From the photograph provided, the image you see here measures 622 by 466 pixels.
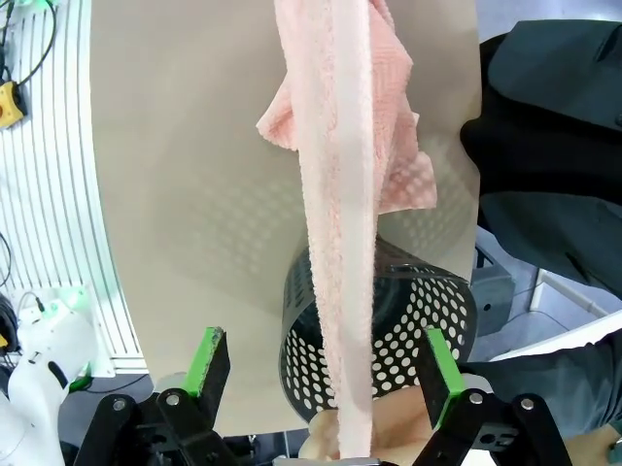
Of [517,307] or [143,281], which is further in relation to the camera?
[517,307]

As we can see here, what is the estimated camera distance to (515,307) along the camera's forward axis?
177.5 centimetres

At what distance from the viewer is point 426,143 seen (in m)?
0.505

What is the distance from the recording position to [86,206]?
58.8cm

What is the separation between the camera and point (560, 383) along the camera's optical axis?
0.873 ft

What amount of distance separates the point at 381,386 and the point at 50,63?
839 mm

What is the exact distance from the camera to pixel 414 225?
545mm

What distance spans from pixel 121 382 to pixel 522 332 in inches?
92.46

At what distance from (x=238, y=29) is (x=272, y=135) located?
160 millimetres

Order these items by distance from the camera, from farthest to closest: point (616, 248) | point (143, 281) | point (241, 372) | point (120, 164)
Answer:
point (241, 372) → point (143, 281) → point (120, 164) → point (616, 248)

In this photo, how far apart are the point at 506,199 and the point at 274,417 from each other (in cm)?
57.6

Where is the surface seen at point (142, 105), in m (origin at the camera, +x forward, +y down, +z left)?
(0.424, -0.186, 0.236)

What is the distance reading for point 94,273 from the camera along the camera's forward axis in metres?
0.630

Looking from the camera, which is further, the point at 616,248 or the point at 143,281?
the point at 143,281

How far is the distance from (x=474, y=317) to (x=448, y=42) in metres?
0.408

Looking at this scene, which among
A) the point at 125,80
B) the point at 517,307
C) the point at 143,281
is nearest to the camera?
the point at 125,80

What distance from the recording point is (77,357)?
58.2 cm

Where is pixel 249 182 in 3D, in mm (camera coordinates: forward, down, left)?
(483, -80, 88)

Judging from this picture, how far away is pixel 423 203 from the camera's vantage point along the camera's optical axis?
0.497 meters

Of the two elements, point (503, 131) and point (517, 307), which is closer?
point (503, 131)

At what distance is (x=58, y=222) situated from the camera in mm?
585

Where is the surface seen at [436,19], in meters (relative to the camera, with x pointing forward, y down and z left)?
(0.445, -0.339, -0.192)

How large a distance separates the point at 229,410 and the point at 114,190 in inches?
17.56
